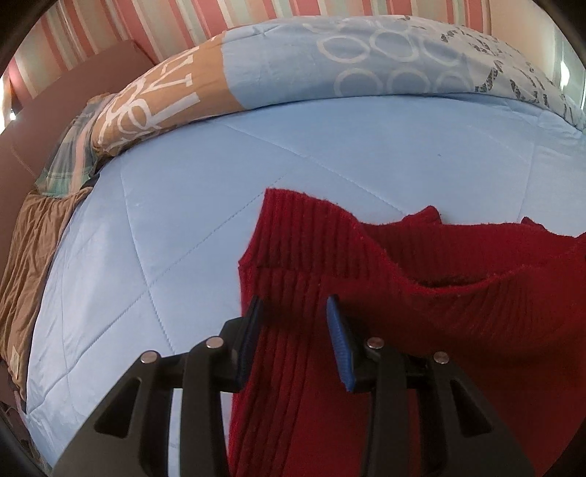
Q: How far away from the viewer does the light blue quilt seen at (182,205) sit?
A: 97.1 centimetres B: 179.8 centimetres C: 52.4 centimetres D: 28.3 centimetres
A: D
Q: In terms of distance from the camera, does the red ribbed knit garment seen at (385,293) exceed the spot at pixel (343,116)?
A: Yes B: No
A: B
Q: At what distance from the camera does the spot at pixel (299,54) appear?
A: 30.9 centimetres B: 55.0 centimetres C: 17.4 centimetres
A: A
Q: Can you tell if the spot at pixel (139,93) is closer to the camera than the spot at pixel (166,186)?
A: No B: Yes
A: A
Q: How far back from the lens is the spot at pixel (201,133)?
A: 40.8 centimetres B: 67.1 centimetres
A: A
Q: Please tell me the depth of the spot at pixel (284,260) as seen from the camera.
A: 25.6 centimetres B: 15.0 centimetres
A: B
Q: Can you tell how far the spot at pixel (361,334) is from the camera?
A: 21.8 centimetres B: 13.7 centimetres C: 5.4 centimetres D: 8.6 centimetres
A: D
